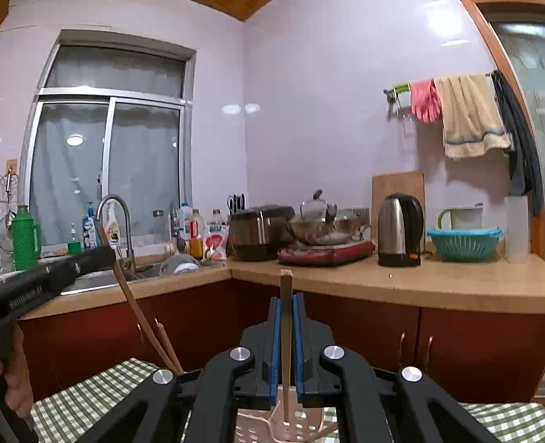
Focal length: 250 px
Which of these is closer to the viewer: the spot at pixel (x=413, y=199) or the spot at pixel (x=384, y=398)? The spot at pixel (x=384, y=398).
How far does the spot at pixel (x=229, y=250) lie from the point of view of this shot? 129.9 centimetres.
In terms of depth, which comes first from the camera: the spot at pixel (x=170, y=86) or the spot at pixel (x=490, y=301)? The spot at pixel (x=490, y=301).
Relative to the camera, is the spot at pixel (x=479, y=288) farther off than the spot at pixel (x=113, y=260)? Yes.
